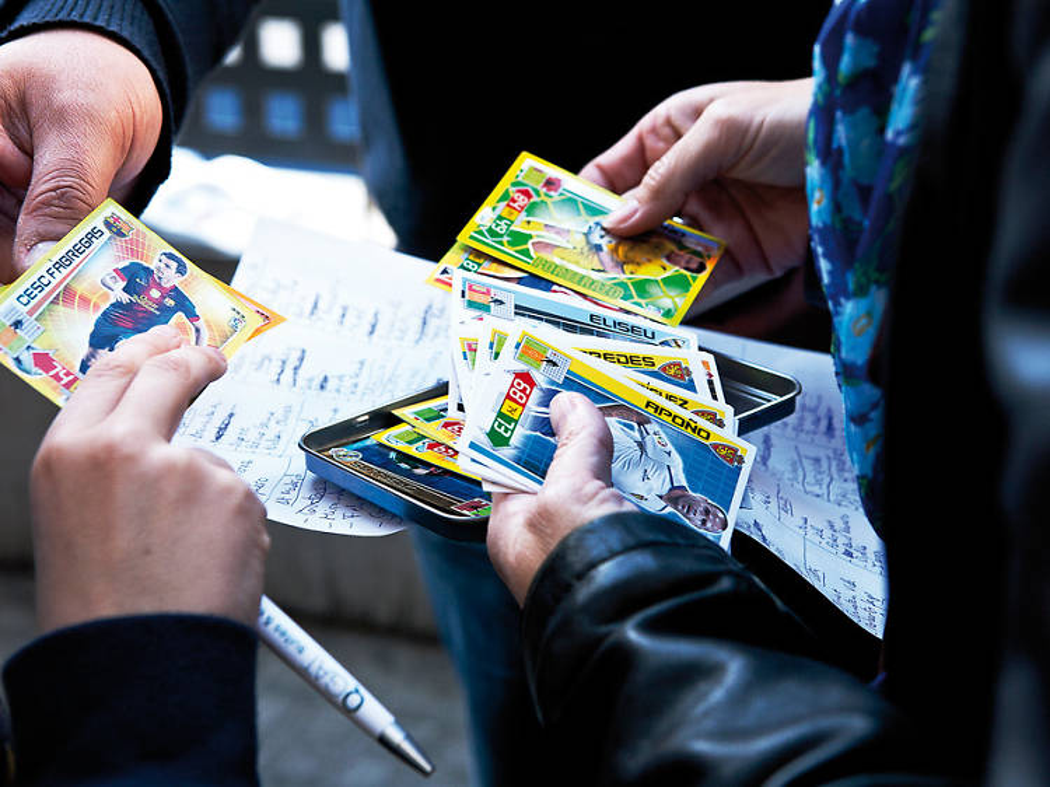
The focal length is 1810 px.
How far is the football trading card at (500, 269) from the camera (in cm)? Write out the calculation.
Endpoints: (431, 283), (565, 287)
True size ~ 4.9 cm
Size in pixels = sqrt((565 - 431)**2 + (287 - 283)**2) = 134 px
Distance from the camera = focal length * true size / size in pixels = 1810 * 4.9 / 134 = 66.2 cm
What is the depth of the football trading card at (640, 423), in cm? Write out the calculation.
Endpoints: (469, 394), (748, 475)
True size ~ 9.2 cm
Size in pixels = sqrt((748 - 469)**2 + (475 - 394)**2) = 291 px
Distance from the camera = focal length * true size / size in pixels = 1810 * 9.2 / 291 = 57.2 cm
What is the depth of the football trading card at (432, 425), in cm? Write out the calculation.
Endpoints: (392, 410), (457, 445)
True size ~ 2.4 cm
Size in pixels = sqrt((457 - 392)**2 + (445 - 410)**2) = 74 px
Distance from the camera = focal length * true size / size in pixels = 1810 * 2.4 / 74 = 58.7 cm
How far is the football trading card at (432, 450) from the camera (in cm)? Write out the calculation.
Endpoints: (377, 433), (478, 477)
True size ~ 3.6 cm
Size in pixels = sqrt((478 - 377)**2 + (477 - 433)**2) = 110 px
Distance from the camera = focal length * true size / size in pixels = 1810 * 3.6 / 110 = 59.2 cm
